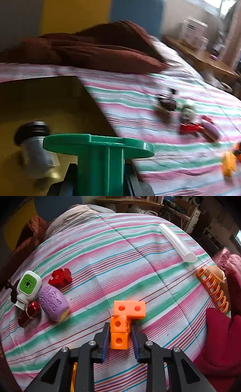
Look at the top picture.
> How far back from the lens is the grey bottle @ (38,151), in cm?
around 18.7 centimeters
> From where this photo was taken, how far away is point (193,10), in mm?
around 1399 millimeters
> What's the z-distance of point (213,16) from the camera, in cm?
around 146.8 centimeters
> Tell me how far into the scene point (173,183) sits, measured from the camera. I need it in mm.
around 262 millimeters
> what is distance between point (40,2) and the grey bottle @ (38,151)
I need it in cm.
around 92.8 centimeters
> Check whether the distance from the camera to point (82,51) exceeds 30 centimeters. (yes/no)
yes
